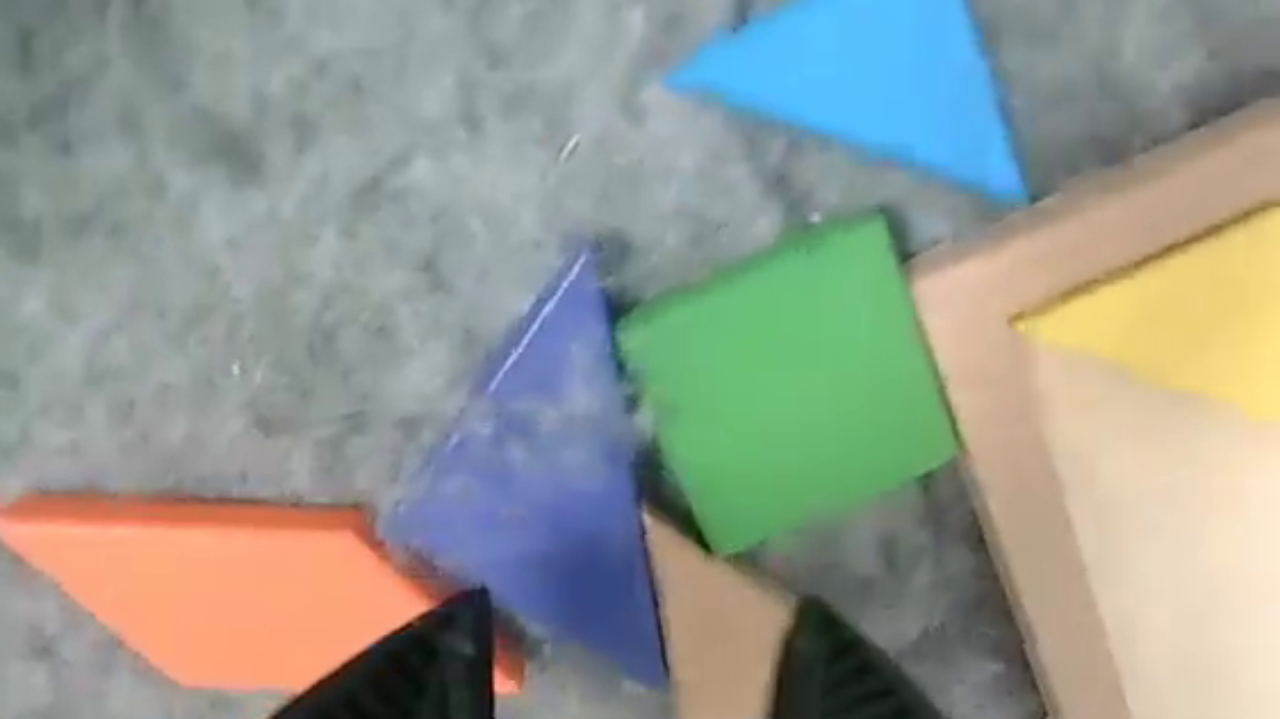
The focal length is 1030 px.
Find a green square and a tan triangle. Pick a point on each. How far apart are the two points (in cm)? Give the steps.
Green square: at (786, 376), depth ~ 12.9 cm
Tan triangle: at (725, 620), depth ~ 14.9 cm
Offset in the image plane ~ 3.4 cm
Depth offset = 14.9 - 12.9 = 2.0 cm
Distance = sqrt(offset in the image plane**2 + depth offset**2) = sqrt(3.4**2 + 2.0**2) = 3.9 cm
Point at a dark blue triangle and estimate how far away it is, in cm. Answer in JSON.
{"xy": [522, 506], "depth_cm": 13.7}
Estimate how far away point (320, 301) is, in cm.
13.5
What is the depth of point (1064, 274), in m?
0.129
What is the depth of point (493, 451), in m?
0.134
